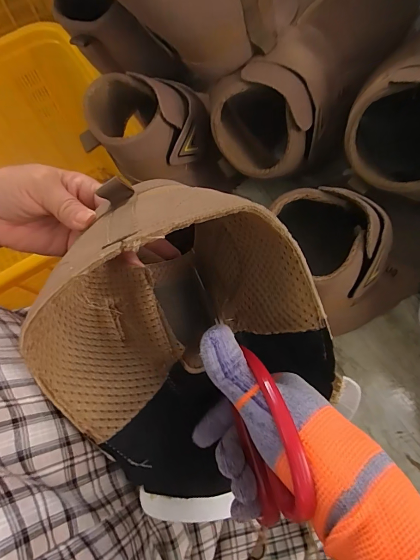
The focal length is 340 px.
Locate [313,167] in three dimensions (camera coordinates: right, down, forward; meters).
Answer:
(0.118, -0.129, 0.385)

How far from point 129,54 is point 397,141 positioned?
1.222 feet

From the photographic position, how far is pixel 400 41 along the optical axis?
1.149ft

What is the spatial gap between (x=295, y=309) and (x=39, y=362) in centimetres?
15.5

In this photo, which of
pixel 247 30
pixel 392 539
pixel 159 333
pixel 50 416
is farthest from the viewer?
pixel 247 30

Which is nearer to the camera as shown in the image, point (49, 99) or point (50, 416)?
point (50, 416)

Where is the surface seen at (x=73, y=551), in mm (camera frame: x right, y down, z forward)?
(-65, 129, 165)

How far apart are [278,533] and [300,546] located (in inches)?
0.89

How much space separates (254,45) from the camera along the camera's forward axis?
31.3cm

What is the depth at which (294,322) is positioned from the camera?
218mm

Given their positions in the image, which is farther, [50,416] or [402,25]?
[402,25]

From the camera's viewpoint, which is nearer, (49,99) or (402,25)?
(402,25)

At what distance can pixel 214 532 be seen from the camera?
33.8cm

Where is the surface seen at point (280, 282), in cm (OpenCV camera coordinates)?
(4.5, 0.1, 21.6)

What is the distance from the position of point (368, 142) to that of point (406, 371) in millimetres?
321

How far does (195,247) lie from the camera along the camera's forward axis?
0.28 metres

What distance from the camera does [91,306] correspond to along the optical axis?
0.25m

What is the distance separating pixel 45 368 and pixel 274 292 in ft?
0.48

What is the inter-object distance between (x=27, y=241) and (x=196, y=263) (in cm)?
14.0

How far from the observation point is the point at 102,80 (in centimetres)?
34.8

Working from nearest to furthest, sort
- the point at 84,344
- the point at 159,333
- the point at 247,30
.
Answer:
the point at 84,344 < the point at 159,333 < the point at 247,30

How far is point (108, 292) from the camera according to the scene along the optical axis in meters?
0.26

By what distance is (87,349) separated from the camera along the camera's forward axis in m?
0.23
